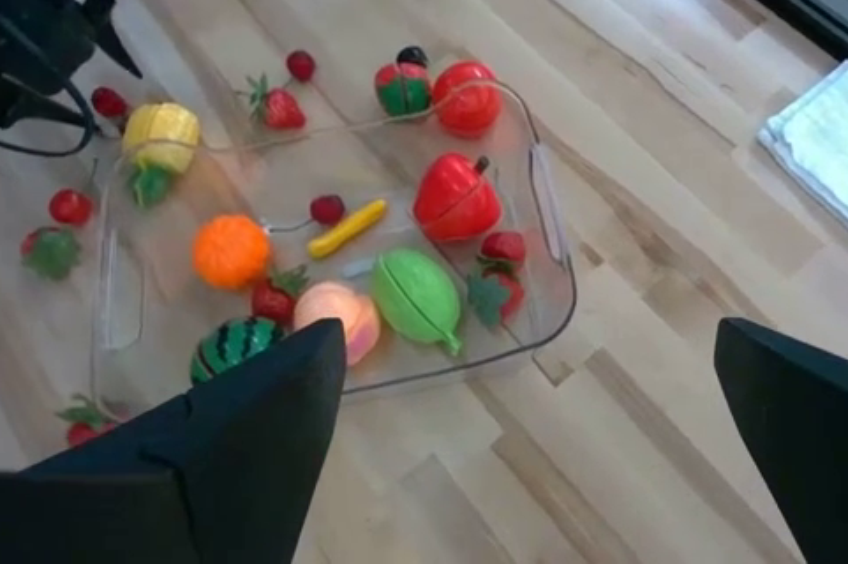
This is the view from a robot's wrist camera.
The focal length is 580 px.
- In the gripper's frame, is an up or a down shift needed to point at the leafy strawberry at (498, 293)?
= down
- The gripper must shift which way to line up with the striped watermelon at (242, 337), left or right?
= left
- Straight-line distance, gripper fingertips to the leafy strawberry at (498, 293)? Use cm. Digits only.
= 26.5
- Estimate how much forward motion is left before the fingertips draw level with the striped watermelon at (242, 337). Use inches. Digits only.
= 8.3
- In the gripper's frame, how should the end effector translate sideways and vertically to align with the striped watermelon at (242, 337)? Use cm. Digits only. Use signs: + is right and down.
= -16.3, 11.9
